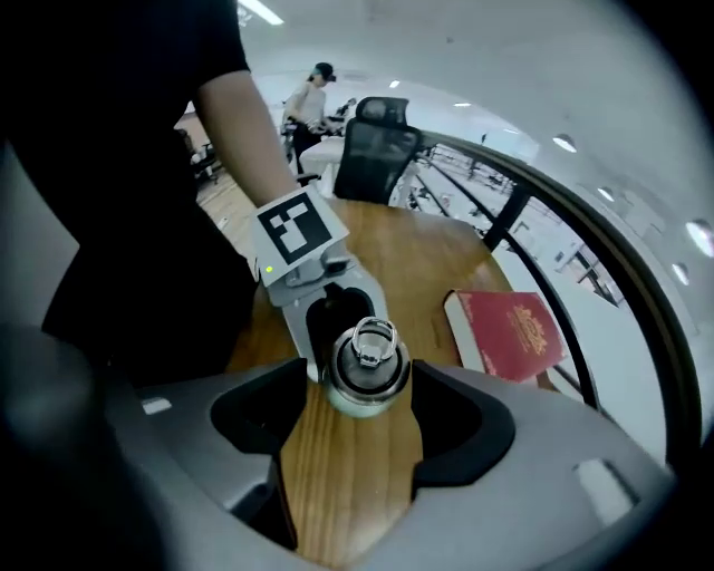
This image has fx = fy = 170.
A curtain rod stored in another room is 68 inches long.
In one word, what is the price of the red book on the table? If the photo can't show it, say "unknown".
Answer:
Unknown
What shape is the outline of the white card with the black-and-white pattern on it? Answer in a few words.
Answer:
Roughly square
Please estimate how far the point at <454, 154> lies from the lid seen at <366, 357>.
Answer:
519 cm.
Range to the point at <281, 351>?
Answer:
22 cm.
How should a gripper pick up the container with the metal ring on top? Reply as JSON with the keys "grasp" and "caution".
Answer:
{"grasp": "close the jaws evenly around the sides of the body", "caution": "keep it upright in case there is liquid inside"}
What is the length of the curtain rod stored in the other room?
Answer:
The curtain rod is 68 inches long.
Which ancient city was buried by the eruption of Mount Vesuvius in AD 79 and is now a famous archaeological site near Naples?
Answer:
The city was Pompeii.
